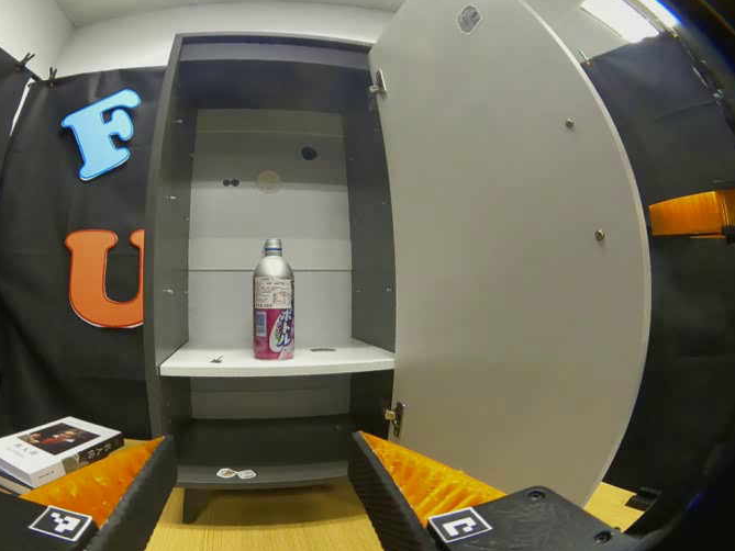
**How far off is the spot at (475, 53) from the spot at (110, 154)? Give it in inches. Leave out the unit.**
39.2

**Depth to the spot at (475, 53), please. Give it in inches. Leave out the unit.**
11.4

**Estimate depth: the spot at (158, 126). Give it in inches. Leave out the unit.**
15.5

**What distance separates the spot at (548, 180) from the camera? Give it in inches. Leave out the unit.**
9.9

**Can you tell if the spot at (203, 442) is closer to the camera than the spot at (110, 154)?**
Yes

**Does the camera see the spot at (15, 310) from a shorter distance than the spot at (500, 390)?**
No

